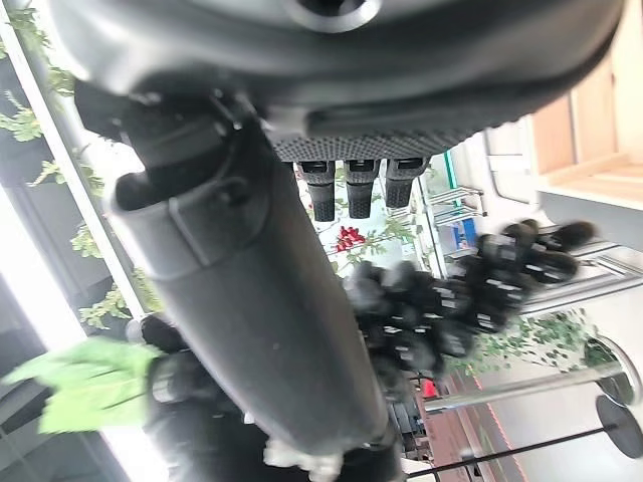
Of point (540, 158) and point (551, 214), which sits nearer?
point (540, 158)

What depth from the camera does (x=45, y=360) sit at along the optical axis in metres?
0.17

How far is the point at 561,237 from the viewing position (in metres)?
0.15

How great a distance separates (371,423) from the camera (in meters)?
0.08

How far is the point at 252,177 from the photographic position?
0.05 metres

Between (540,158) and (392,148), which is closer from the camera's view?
(392,148)

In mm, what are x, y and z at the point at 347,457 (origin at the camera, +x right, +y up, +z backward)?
(18, -125, -180)

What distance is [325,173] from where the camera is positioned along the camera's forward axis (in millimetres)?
148

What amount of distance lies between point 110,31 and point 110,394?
0.19 meters

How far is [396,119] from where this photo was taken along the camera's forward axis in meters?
0.05

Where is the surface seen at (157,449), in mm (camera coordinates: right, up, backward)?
(-76, -96, -144)

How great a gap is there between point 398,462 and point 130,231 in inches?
8.60

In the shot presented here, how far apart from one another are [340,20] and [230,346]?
0.193 feet

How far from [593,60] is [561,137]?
55.7 cm

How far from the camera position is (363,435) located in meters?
0.08

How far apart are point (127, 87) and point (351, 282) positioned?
0.546 ft

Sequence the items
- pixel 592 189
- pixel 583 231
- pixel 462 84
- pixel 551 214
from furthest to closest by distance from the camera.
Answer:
pixel 551 214 → pixel 592 189 → pixel 583 231 → pixel 462 84

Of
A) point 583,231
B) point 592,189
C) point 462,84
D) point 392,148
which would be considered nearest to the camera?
point 462,84

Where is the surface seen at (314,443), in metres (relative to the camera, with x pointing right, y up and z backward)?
(0.000, -0.052, -0.081)

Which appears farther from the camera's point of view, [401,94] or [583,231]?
[583,231]

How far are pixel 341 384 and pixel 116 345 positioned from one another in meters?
0.16

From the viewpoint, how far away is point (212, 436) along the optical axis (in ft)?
0.51

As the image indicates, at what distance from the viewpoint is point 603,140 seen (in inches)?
17.85
